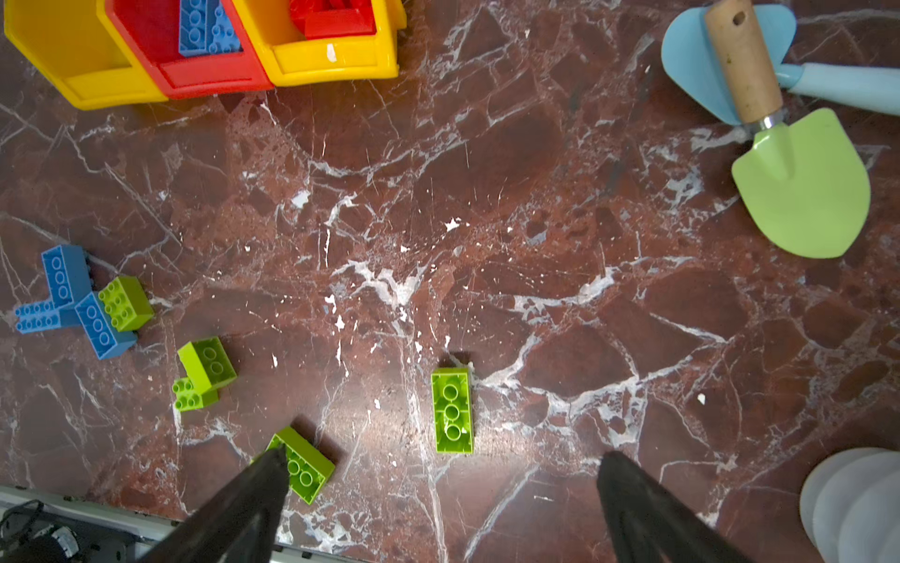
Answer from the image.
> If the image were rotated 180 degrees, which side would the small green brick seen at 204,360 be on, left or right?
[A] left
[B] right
[B] right
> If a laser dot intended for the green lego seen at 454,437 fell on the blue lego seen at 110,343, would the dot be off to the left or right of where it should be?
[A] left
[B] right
[A] left
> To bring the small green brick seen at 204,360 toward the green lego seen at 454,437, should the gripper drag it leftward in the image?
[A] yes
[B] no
[B] no
